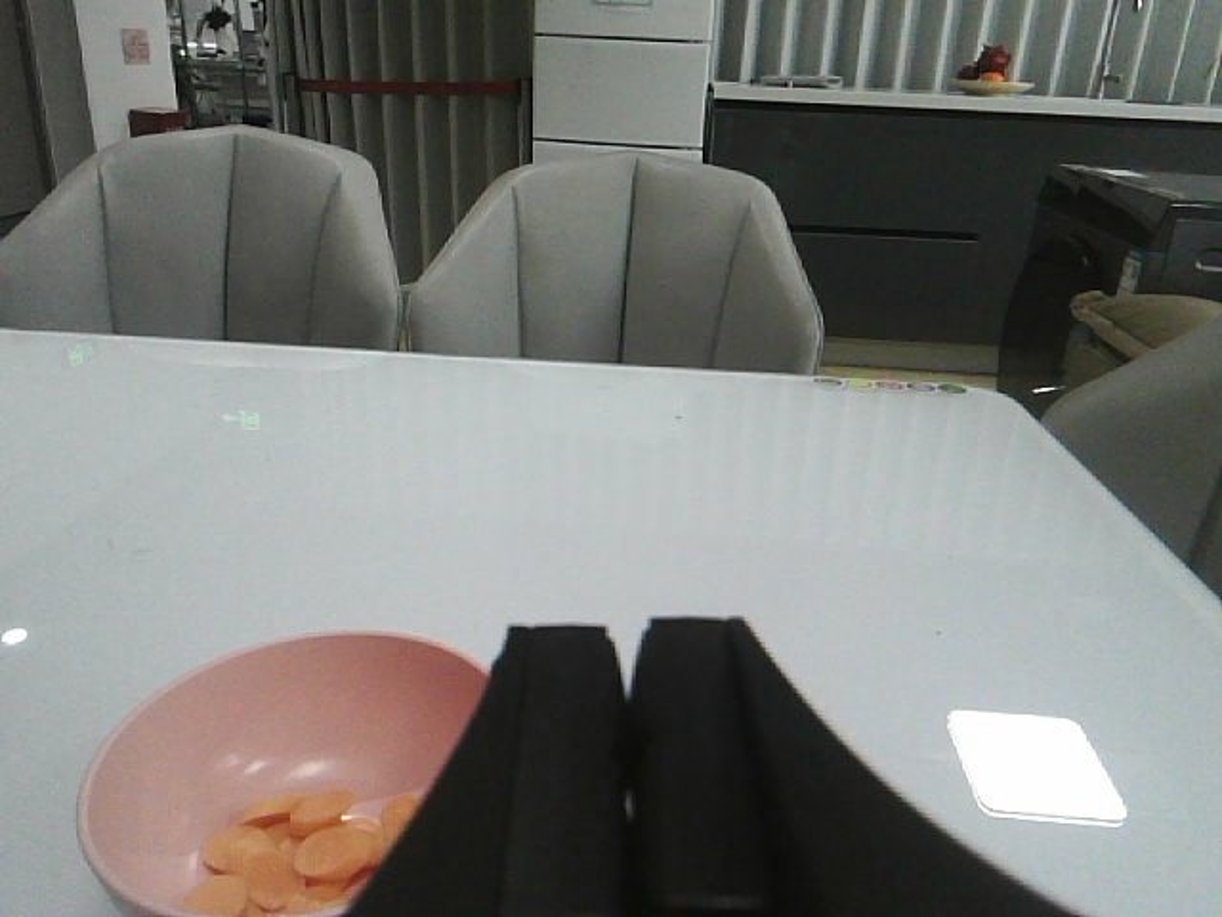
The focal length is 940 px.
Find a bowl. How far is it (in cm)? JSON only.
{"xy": [363, 715], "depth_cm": 36.4}
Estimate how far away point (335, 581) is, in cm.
51.5
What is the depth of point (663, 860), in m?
0.08
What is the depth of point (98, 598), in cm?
49.0
